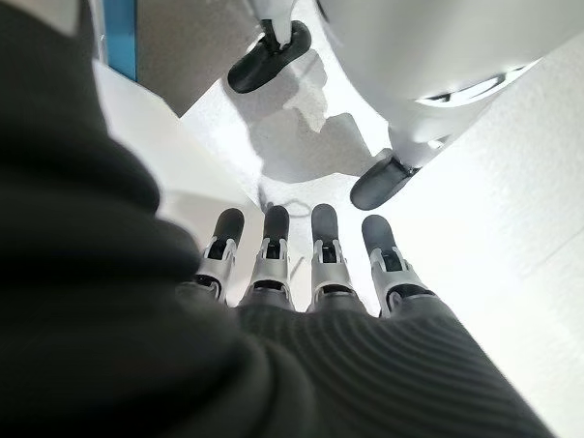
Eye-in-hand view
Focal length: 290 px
**Question:** I need to know: is the spot at <232, 91> over 0.8 metres from the camera?
(A) Yes
(B) No
**Answer:** (B) No

**Question:** Depth reading at the spot at <282, 158>?
(A) 0.53 metres
(B) 0.78 metres
(C) 0.35 metres
(D) 0.24 metres
**Answer:** (A) 0.53 metres

**Question:** What's the camera's distance to the spot at <382, 174>?
(A) 0.09 metres
(B) 0.27 metres
(C) 0.47 metres
(D) 0.15 metres
**Answer:** (C) 0.47 metres

**Question:** Length of the straight line joining the spot at <510, 181> and the spot at <513, 117>?
(A) 0.10 metres
(B) 0.18 metres
(C) 0.03 metres
(D) 0.06 metres
**Answer:** (A) 0.10 metres

**Question:** dist the spot at <232, 91> to the spot at <282, 158>?
(A) 0.26 metres
(B) 0.16 metres
**Answer:** (B) 0.16 metres

**Question:** i need the depth for the spot at <451, 156>
(A) 0.49 metres
(B) 0.78 metres
(C) 0.31 metres
**Answer:** (A) 0.49 metres

**Question:** How far is the spot at <510, 181> from me, looking through this camera?
(A) 0.48 metres
(B) 0.74 metres
(C) 1.14 metres
**Answer:** (A) 0.48 metres

**Question:** Looking at this photo, what's the depth of the spot at <513, 117>?
(A) 0.26 metres
(B) 0.15 metres
(C) 0.47 metres
(D) 0.85 metres
**Answer:** (C) 0.47 metres

